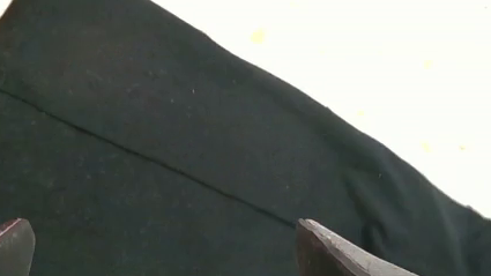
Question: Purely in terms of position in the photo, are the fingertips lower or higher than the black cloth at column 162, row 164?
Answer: The fingertips are lower in the photo.

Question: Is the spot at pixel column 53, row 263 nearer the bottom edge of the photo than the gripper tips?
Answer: Yes.

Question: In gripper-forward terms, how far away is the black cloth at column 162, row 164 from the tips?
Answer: 13.1 cm or so.

